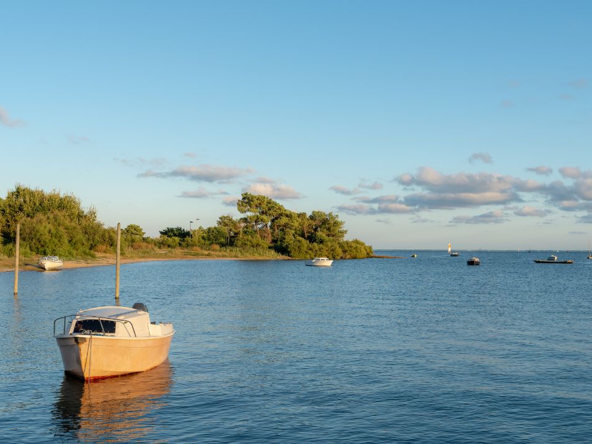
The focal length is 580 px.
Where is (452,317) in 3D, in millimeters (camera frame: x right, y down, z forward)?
(13465, 8275, 50325)

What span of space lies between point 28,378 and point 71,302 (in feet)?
106

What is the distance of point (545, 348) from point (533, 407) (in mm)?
14288

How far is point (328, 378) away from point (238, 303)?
35200mm

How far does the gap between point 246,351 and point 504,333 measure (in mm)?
19678

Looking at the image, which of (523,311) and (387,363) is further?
(523,311)

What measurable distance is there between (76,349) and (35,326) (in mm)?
18911

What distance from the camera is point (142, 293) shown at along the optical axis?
228 feet

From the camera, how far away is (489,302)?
213 ft

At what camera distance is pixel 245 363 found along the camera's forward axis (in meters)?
29.3

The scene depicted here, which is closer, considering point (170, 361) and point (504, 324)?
point (170, 361)

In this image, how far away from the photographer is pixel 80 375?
954 inches

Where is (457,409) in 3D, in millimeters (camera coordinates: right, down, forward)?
(5938, 6911, 21453)

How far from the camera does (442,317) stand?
50.6m

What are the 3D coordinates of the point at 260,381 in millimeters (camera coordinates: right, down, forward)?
(-1555, 7062, 25556)

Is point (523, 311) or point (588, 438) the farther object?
point (523, 311)

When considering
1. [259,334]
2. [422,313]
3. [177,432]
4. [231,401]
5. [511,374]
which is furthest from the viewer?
[422,313]

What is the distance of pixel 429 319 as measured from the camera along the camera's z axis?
159 ft

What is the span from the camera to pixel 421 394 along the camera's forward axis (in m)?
23.6

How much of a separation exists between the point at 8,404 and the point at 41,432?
3904mm

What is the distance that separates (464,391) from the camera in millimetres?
24151

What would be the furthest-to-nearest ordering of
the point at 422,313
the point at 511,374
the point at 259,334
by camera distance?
the point at 422,313
the point at 259,334
the point at 511,374

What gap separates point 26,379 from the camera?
978 inches
